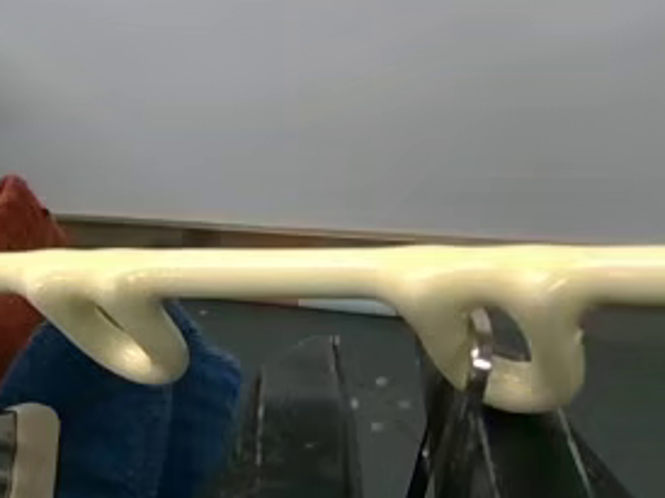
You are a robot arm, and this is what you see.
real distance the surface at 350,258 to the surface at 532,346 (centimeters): 2
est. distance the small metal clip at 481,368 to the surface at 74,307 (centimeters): 4
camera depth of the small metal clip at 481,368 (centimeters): 8
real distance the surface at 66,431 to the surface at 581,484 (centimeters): 9
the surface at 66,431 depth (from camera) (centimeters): 14
